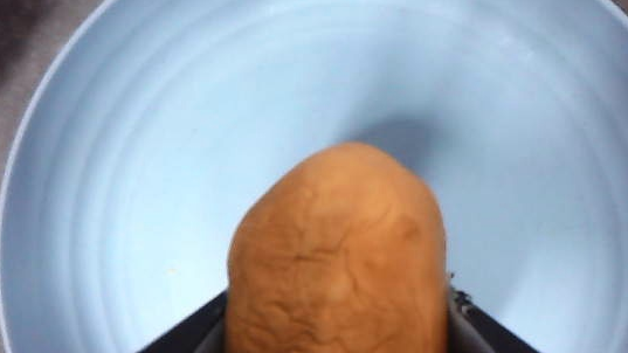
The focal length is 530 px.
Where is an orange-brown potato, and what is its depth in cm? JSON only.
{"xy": [337, 317], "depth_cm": 9.1}
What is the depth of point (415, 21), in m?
0.154
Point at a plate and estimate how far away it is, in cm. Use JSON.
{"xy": [441, 45], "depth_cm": 15.5}
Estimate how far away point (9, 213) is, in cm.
15.5
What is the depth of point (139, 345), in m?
0.173
